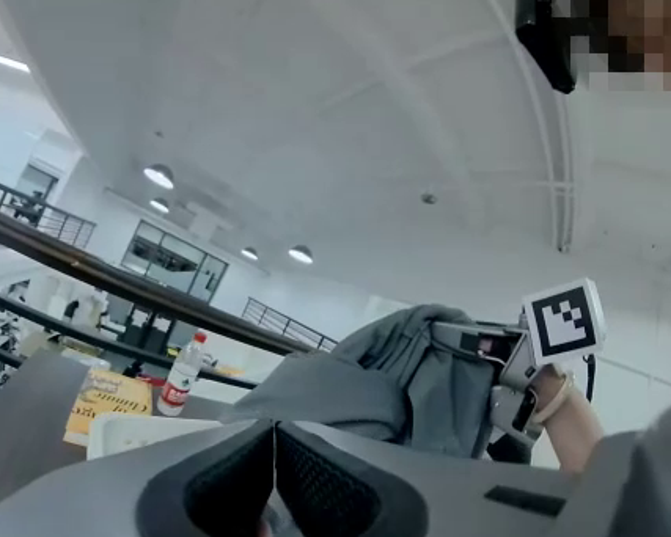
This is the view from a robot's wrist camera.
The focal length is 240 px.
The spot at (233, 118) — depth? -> About 125.6 in.
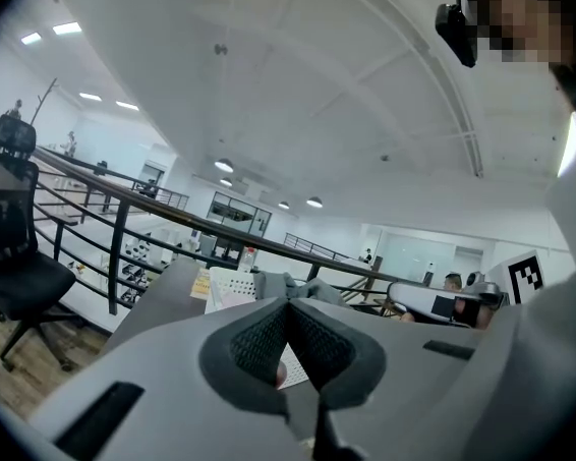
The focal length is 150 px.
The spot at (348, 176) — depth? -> About 178.8 in.
